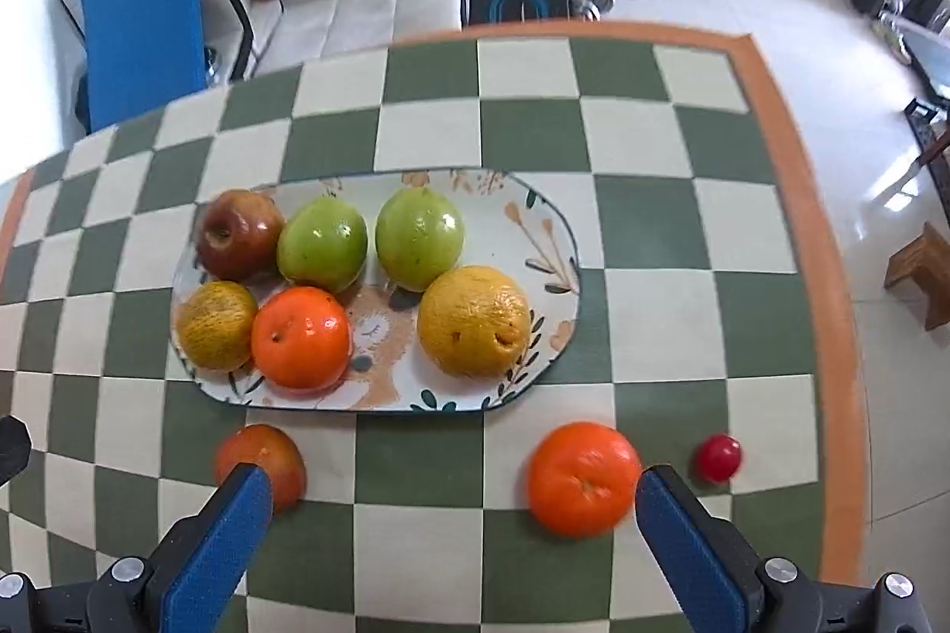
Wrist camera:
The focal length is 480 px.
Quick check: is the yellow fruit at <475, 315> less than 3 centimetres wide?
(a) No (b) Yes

(a)

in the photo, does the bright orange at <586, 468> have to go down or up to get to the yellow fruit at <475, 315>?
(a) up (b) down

(a)

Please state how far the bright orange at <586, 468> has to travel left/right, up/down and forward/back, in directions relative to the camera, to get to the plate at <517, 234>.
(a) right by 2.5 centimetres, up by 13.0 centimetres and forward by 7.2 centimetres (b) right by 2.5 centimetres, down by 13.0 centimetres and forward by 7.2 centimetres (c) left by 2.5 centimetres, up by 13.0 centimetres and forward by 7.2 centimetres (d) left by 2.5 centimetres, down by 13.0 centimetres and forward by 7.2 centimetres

(c)

